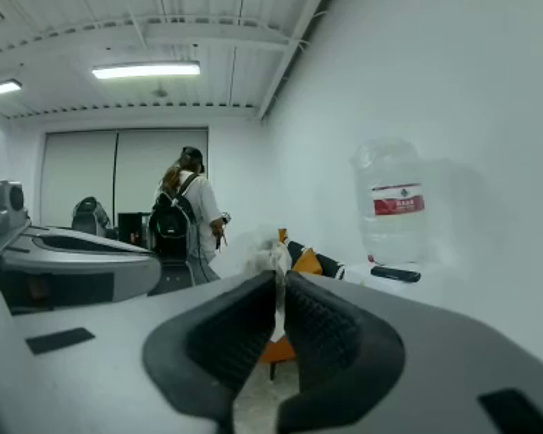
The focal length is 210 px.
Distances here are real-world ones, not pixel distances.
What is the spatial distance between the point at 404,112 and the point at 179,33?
2.05 meters

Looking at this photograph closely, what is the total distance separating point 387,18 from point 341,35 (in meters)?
0.52

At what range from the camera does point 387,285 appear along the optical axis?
62.4 centimetres

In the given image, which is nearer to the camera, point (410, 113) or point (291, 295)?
point (291, 295)

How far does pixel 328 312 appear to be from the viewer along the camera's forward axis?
0.09 meters

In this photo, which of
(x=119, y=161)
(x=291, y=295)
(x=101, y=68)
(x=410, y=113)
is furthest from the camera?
(x=119, y=161)

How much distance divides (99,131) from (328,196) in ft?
13.39

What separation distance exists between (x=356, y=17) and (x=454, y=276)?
157.0 centimetres

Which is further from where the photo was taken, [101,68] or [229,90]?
[229,90]

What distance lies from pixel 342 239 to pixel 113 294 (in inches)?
58.11

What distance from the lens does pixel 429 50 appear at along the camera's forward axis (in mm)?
547

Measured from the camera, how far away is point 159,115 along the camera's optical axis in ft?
10.05

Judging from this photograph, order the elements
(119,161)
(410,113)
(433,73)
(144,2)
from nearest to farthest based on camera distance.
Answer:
1. (433,73)
2. (410,113)
3. (144,2)
4. (119,161)

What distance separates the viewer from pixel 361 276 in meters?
0.75

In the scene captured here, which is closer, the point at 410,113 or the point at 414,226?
the point at 414,226

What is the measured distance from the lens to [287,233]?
8.717ft

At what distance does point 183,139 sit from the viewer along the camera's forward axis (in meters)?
3.30

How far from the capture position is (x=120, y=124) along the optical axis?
9.783ft

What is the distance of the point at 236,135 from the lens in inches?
130.37

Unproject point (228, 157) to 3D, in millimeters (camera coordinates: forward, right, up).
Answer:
(3312, -729, 957)

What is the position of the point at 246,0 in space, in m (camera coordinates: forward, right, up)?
(1.191, -0.264, 1.824)

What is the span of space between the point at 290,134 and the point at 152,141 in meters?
2.50

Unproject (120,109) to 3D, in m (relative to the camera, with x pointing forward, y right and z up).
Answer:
(2.911, -2.700, 1.731)
